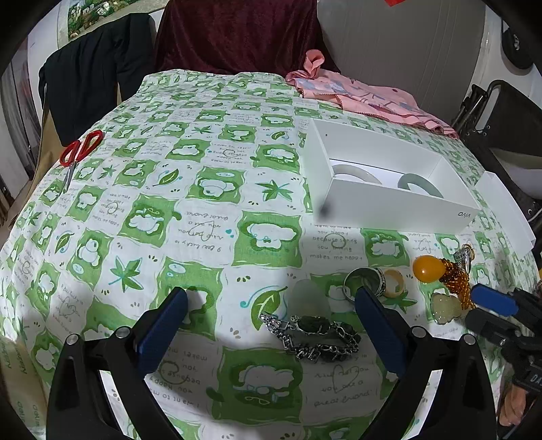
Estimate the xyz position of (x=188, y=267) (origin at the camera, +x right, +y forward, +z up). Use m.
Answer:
(-0.052, 0.123, -0.023)

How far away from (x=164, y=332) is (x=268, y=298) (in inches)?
2.42

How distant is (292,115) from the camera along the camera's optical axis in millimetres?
275

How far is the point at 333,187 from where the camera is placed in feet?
0.412

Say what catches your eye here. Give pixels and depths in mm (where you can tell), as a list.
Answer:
- pale ring (394, 282)
- white bangle (352, 172)
- pink cloth (366, 98)
- dark chain bracelet (312, 334)
- white box (389, 206): 137 mm
- silver ring (364, 281)

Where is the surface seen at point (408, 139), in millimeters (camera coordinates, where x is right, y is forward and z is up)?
(254, 300, 170)

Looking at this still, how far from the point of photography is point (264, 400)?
0.081 meters

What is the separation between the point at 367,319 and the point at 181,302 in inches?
3.86

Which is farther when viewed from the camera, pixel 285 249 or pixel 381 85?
pixel 381 85

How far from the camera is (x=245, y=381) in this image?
0.087 metres

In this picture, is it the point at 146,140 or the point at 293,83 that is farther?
the point at 293,83

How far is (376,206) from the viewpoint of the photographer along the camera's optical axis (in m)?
0.138

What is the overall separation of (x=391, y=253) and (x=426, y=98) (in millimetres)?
910

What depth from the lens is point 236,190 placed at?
0.548ft

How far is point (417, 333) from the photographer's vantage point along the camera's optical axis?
0.062 metres

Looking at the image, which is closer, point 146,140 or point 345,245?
point 345,245

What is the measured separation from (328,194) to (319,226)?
31 millimetres

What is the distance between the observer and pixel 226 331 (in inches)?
4.04
